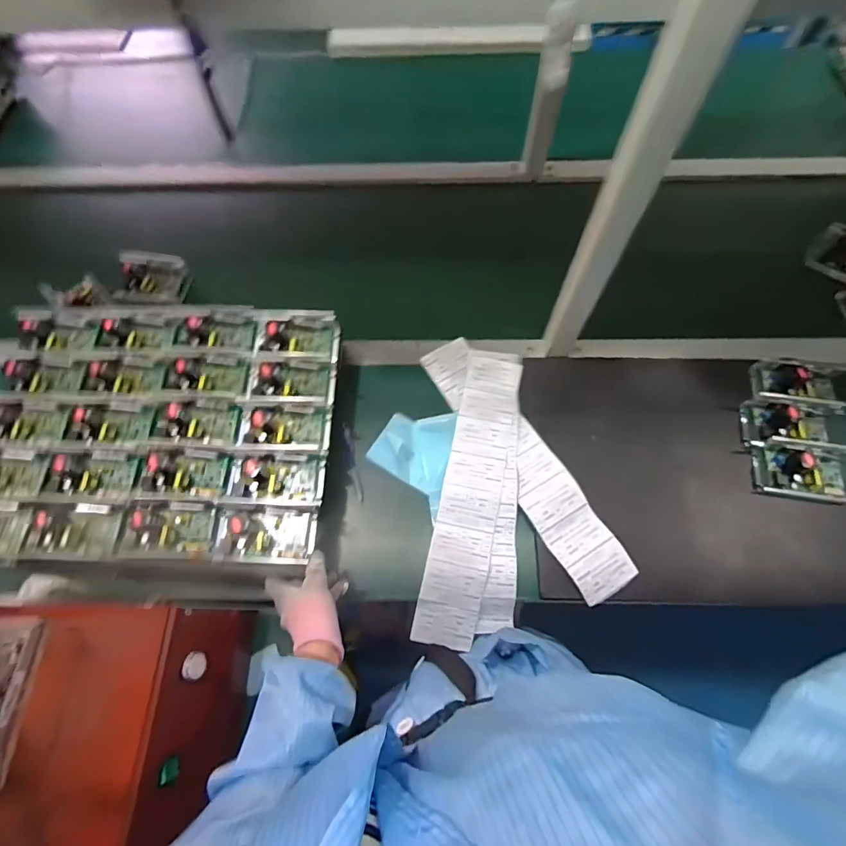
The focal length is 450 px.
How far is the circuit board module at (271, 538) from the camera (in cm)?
61.3
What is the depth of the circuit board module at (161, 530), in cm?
62.1
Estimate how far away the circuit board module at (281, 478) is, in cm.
64.5
